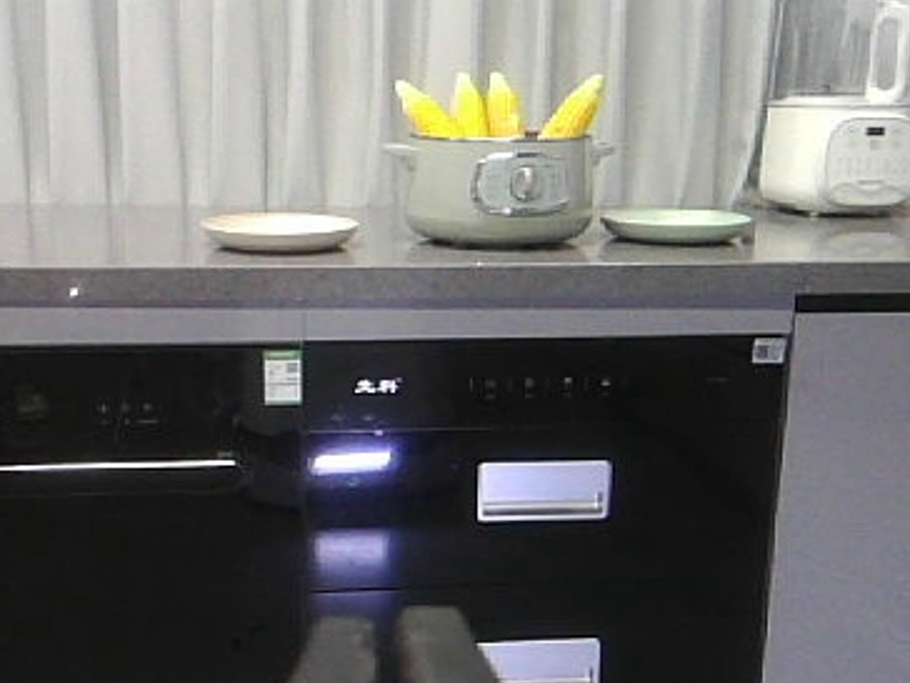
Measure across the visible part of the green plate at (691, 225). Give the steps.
Physical size ≈ 18.5 cm
Edge pixels: (603, 225), (751, 225)
Apparent size = 751 - 603 = 148 px
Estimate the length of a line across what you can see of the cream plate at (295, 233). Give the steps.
Physical size ≈ 17.6 cm
Edge pixels: (206, 233), (353, 233)
Apparent size = 353 - 206 = 147 px
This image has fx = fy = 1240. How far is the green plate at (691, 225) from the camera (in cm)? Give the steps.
Distance = focal length * physical size / apparent size = 1240 * 18.5 / 148 = 155.0 cm
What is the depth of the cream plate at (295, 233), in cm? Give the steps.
Distance = focal length * physical size / apparent size = 1240 * 17.6 / 147 = 148.5 cm
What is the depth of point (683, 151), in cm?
203.7
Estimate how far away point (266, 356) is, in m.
1.416
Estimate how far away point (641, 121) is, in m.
2.047
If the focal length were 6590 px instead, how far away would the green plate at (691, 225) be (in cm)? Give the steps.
Distance = focal length * physical size / apparent size = 6590 * 18.5 / 148 = 823.8 cm
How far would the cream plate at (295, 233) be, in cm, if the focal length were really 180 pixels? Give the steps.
Distance = focal length * physical size / apparent size = 180 * 17.6 / 147 = 21.6 cm
